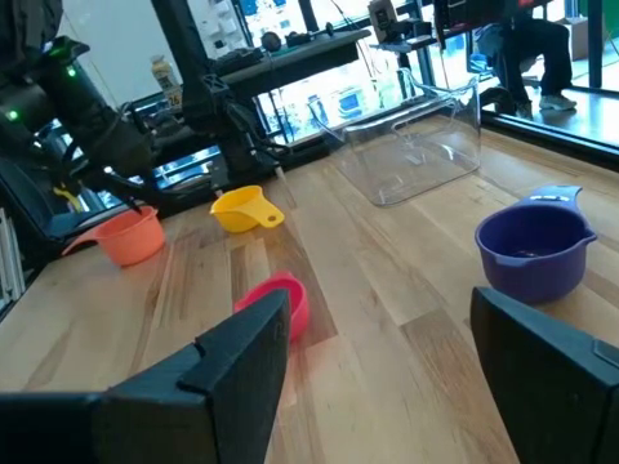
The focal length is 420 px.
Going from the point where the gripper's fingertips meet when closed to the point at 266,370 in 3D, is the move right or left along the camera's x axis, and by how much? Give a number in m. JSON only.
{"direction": "left", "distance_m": 0.029}

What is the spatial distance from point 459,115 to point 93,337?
1.553ft

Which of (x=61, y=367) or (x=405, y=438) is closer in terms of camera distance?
(x=405, y=438)

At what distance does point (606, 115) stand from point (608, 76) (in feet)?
2.10

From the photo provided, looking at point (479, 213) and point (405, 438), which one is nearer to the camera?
point (405, 438)

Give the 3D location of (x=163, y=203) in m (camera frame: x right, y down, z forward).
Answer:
(-0.248, -0.050, 0.738)

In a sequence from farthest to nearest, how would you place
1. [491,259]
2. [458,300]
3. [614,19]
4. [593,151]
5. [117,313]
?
[614,19], [117,313], [593,151], [458,300], [491,259]

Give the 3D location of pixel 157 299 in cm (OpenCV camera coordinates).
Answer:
(-17.2, 7.8, 49.4)

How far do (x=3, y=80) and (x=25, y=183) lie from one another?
1.027 ft

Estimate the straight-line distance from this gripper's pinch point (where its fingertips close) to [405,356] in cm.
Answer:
20.2

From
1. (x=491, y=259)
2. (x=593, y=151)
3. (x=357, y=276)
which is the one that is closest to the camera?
(x=491, y=259)

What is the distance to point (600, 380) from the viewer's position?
0.06 meters

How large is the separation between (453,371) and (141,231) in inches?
18.49

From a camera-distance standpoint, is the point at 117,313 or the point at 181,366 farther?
the point at 117,313

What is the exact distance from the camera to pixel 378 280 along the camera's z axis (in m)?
0.38

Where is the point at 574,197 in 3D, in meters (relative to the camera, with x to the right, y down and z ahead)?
(0.207, -0.027, 0.308)

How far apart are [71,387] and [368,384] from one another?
28.7 cm

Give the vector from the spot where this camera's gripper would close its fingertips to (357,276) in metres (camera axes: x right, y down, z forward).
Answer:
(0.026, 0.023, 0.287)

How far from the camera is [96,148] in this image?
1.680 feet

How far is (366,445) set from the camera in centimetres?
24.3

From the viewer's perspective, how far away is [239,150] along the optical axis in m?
0.72

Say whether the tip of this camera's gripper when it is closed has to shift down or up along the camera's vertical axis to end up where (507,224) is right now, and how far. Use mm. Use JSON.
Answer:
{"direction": "up", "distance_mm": 25}

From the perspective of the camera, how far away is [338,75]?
3.955 feet

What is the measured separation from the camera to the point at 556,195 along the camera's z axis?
321 mm

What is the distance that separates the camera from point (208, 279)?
0.49m

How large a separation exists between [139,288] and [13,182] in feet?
1.10

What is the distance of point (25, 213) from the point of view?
70.1 centimetres
